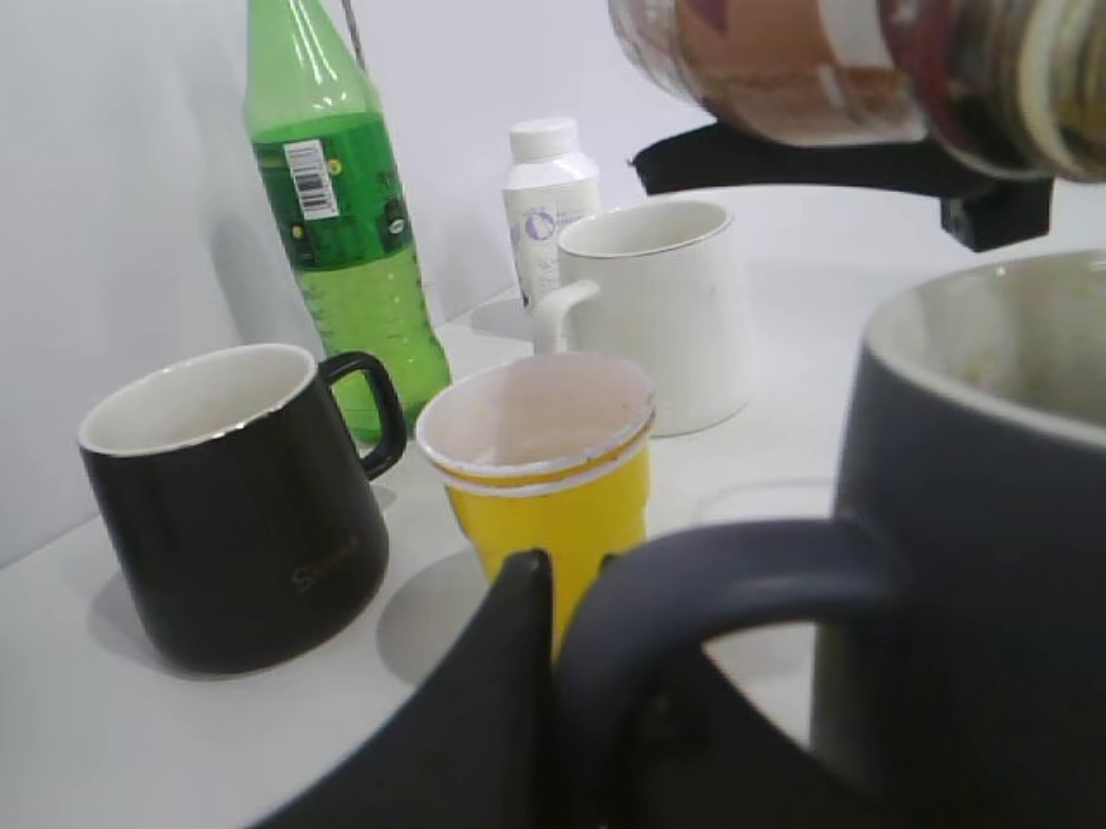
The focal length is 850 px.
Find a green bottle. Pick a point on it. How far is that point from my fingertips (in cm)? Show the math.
Where the fingertips would meet: at (573, 634), depth ≈ 12.0 cm
Green bottle: at (337, 208), depth ≈ 38.3 cm
Forward = object depth - fingertip depth = 38.3 - 12.0 = 26.3 cm
Right of the fingertips ≈ -10.0 cm
Down from the fingertips ≈ -11.5 cm
Total distance = √(forward² + right² + down²) = √(26.3² + (-10.0)² + (-11.5)²) = 30.4 cm
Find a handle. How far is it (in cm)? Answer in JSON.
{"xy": [726, 589], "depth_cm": 7.2}
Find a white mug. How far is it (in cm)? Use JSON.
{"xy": [657, 311], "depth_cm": 37.4}
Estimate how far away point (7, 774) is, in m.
0.273
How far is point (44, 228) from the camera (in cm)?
38.9
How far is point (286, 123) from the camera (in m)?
0.373
